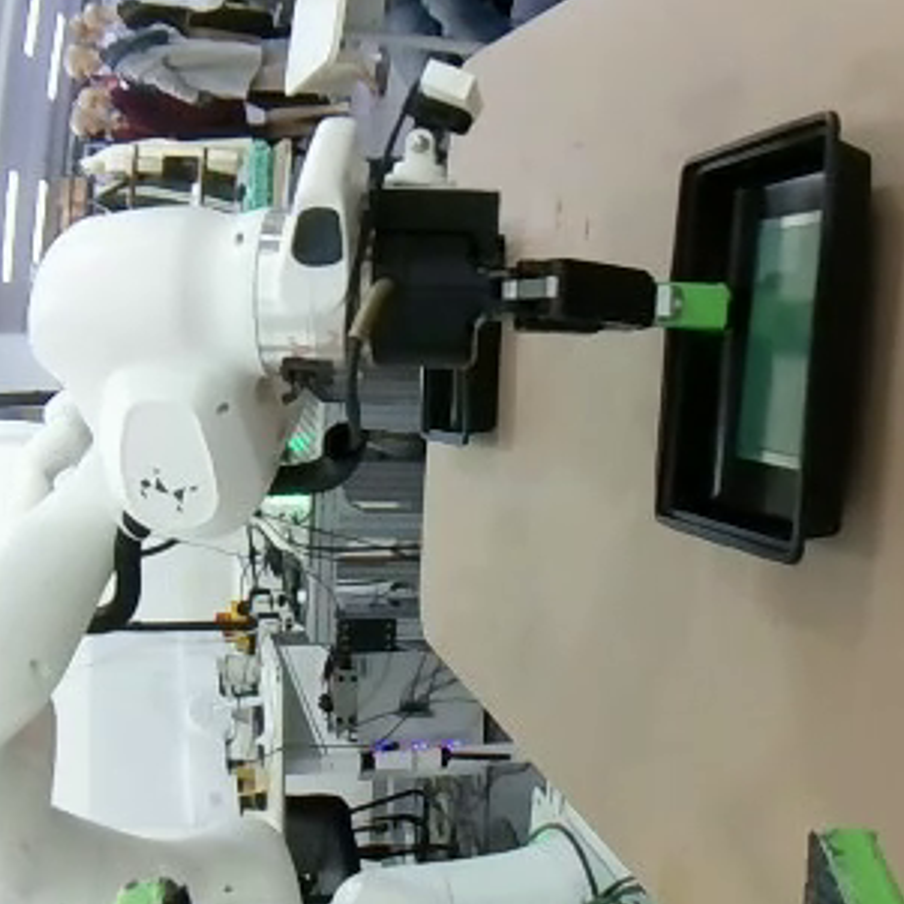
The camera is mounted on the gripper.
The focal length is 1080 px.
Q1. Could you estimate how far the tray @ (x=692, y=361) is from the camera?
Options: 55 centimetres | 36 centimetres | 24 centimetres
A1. 55 centimetres

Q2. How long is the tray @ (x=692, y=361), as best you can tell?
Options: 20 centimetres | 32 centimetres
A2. 20 centimetres

